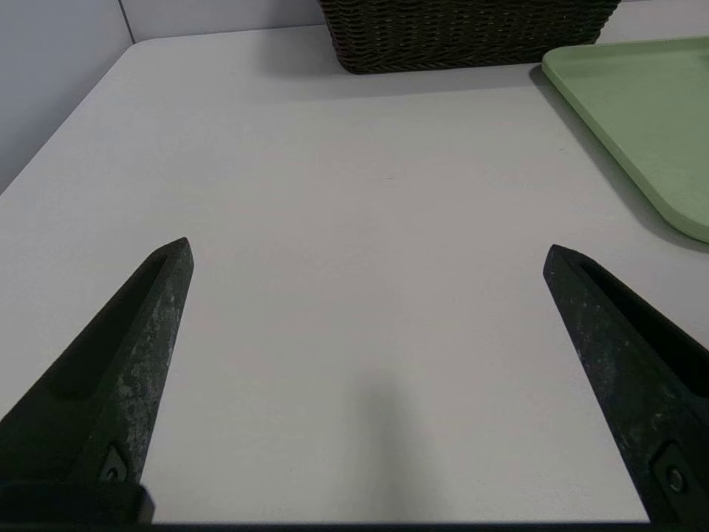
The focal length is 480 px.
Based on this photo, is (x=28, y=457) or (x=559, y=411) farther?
(x=559, y=411)

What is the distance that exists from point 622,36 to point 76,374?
0.57 m

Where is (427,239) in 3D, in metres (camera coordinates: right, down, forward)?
(0.041, -0.015, 0.271)

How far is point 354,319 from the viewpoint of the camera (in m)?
0.23

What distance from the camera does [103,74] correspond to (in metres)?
0.51

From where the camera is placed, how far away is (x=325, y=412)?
0.637 ft

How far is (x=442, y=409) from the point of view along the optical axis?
0.19 metres

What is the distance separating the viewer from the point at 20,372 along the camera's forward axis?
21.5 centimetres

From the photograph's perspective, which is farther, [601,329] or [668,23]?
[668,23]

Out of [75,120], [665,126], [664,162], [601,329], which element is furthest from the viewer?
[75,120]

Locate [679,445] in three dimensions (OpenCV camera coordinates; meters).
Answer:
(0.051, 0.028, 0.077)

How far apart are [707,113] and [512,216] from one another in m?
0.20

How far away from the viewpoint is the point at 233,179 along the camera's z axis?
32.7 centimetres

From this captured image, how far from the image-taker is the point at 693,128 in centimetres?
33.9

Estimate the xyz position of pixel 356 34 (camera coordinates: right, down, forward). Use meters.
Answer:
(0.001, -0.200, 0.412)

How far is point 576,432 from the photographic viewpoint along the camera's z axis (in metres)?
0.18

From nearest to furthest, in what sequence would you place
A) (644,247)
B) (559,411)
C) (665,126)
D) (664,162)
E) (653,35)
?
(559,411)
(644,247)
(664,162)
(665,126)
(653,35)

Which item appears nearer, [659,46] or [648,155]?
[648,155]

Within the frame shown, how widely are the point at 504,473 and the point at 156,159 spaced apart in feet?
1.03

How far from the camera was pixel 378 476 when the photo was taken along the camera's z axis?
174 millimetres

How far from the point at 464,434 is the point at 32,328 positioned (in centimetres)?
21.5

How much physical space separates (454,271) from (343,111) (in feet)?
0.67

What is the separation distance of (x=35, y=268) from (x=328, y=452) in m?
0.21
